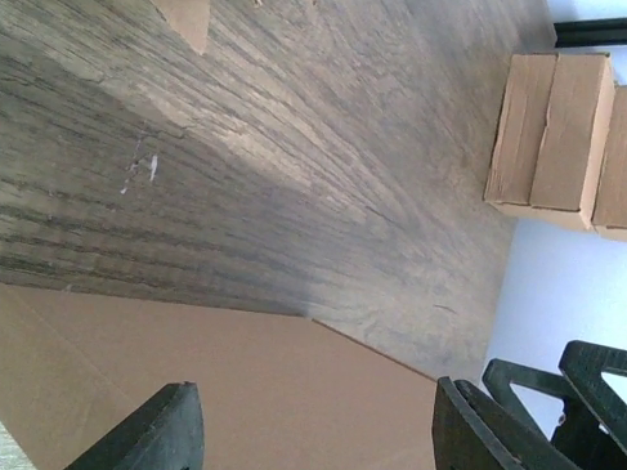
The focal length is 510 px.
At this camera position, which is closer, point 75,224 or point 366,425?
point 366,425

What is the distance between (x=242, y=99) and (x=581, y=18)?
734mm

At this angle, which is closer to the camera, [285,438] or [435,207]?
[285,438]

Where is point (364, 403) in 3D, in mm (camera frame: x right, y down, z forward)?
(20, 65, 194)

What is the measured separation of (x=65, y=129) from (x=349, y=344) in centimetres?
18.9

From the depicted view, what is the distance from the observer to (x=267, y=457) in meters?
0.124

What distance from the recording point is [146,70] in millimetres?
211

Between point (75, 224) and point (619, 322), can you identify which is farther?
point (619, 322)

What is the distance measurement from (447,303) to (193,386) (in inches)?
19.27

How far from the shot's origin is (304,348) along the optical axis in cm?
24.8

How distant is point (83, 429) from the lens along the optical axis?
130 mm

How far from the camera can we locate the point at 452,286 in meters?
0.552

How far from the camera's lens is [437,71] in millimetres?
439

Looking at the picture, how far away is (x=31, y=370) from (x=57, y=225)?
0.063 meters

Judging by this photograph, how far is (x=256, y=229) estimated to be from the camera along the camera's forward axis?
0.283 meters

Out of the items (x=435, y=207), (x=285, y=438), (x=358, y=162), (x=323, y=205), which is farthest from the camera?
(x=435, y=207)

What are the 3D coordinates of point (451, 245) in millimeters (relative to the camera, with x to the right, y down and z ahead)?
(145, 11, 533)

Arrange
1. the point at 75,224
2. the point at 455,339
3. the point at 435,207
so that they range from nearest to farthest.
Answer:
the point at 75,224 < the point at 435,207 < the point at 455,339

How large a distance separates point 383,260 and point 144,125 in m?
0.244

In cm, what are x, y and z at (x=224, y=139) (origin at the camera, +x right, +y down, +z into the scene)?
(-4.5, -4.8, 25.2)

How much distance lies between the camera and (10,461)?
0.627 feet

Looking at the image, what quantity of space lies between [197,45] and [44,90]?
59 mm

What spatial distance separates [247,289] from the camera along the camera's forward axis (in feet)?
0.934
